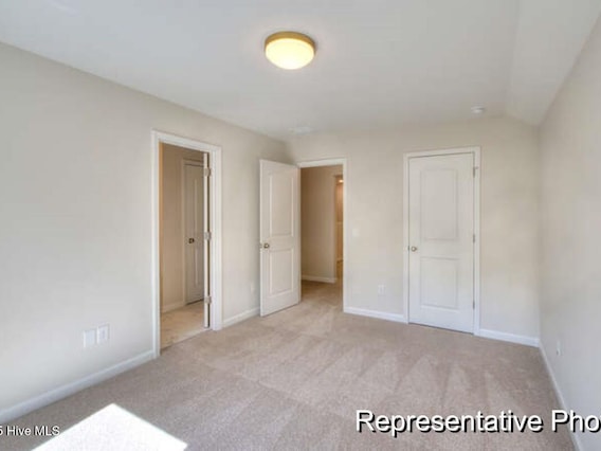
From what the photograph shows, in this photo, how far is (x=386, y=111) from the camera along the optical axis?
3.37 metres

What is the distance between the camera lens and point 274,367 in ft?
9.12

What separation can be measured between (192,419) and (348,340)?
1.80 meters

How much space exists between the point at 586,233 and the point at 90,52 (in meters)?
3.25

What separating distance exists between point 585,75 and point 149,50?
264 centimetres

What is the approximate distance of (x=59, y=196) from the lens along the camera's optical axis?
7.61 ft

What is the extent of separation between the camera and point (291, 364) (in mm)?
2844

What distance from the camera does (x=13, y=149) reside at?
82.5 inches

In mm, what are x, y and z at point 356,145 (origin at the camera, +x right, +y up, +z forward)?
(747, 1073, 4244)

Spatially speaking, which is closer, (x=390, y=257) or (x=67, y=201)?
(x=67, y=201)

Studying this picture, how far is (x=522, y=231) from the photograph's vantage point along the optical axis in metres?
3.32

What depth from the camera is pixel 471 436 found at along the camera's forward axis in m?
1.94

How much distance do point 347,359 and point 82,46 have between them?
10.5 ft

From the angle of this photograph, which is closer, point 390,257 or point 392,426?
point 392,426

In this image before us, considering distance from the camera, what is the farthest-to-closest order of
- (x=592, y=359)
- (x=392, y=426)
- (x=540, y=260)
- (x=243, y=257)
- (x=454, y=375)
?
(x=243, y=257) → (x=540, y=260) → (x=454, y=375) → (x=392, y=426) → (x=592, y=359)

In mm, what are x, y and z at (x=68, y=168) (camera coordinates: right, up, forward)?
(-1737, 423, 2367)

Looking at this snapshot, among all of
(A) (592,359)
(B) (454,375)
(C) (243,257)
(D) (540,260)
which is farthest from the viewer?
(C) (243,257)

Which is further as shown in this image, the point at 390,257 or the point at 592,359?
the point at 390,257

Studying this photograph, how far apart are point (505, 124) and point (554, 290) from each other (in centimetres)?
187

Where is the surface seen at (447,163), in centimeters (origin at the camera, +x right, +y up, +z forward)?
(173, 73, 371)

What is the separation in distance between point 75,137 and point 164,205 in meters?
2.09

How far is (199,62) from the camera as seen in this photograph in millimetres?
2313

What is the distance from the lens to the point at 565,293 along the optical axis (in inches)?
84.3
